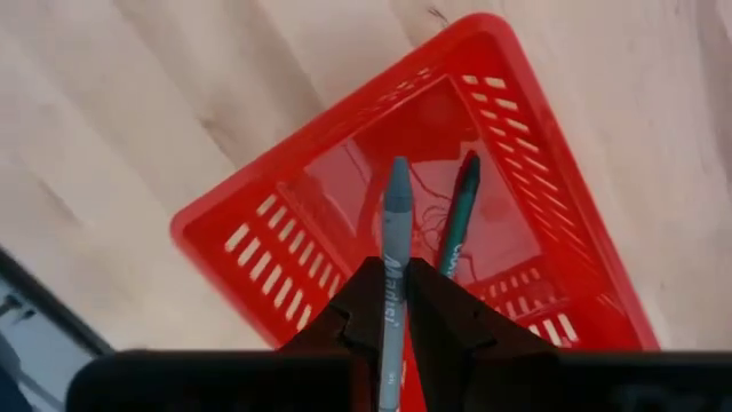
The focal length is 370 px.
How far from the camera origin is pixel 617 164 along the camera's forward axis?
146mm

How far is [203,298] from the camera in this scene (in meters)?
0.199

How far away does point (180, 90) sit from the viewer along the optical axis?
6.00 inches

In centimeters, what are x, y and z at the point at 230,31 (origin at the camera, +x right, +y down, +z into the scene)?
(-5.0, -6.8, 14.1)

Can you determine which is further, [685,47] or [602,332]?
[602,332]

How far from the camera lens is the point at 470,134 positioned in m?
0.146

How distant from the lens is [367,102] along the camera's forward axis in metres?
0.089

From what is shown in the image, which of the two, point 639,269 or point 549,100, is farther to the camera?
point 639,269

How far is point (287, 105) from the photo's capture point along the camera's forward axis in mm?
150

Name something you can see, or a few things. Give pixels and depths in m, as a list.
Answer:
- dark green pen (459,218): 0.156 m
- grey pen (394,247): 0.097 m

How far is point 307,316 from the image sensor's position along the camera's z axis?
0.478 feet

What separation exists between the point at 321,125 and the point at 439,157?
0.074 metres

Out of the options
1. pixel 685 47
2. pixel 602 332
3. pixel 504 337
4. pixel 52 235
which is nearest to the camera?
pixel 504 337

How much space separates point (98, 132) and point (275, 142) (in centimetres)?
8.1

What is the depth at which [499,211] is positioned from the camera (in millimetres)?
159

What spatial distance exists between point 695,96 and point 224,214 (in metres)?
0.172

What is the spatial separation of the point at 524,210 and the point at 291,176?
0.100 meters

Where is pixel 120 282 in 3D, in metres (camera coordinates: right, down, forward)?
(-0.132, 0.039, 0.201)
